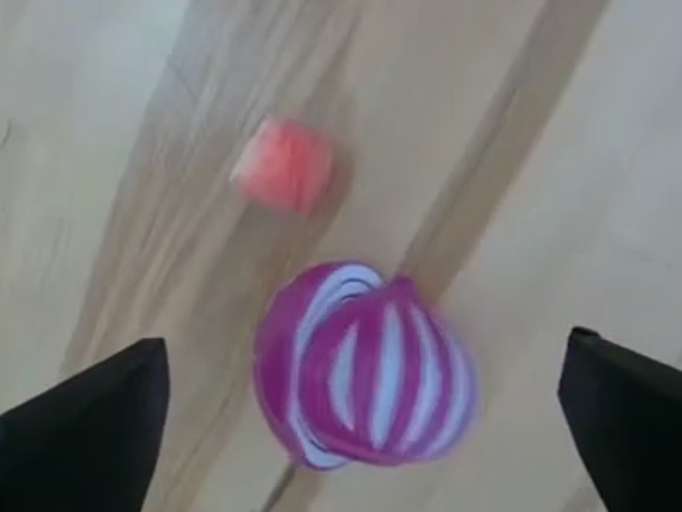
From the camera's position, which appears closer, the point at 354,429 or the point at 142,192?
the point at 354,429

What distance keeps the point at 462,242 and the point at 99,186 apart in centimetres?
11.1

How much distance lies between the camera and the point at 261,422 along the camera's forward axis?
197 mm

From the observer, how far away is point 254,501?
201 mm

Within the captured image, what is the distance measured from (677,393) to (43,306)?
0.581ft

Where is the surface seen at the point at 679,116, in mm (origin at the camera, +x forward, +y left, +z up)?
(178, -93, 39)

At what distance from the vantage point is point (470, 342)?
190 millimetres

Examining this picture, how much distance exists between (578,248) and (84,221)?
14.8 centimetres

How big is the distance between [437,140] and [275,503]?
12.4 cm

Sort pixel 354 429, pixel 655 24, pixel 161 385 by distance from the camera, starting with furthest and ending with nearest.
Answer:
pixel 655 24 → pixel 354 429 → pixel 161 385

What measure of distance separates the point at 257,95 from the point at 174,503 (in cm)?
13.3

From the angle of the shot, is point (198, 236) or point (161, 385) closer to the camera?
point (161, 385)

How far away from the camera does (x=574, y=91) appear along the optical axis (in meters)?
0.178

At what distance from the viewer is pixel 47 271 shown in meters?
0.192

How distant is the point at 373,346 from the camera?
150mm

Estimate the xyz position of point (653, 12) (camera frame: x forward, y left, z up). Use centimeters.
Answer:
(17.4, -8.5, 6.6)

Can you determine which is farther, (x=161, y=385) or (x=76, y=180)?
(x=76, y=180)

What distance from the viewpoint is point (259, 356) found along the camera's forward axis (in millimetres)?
162

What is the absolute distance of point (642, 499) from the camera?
0.087 metres

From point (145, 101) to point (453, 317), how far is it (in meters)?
0.112

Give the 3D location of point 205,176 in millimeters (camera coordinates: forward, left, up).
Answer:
(186, 41, 24)

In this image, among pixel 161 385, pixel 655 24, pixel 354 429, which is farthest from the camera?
pixel 655 24

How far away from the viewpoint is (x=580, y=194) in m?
0.182
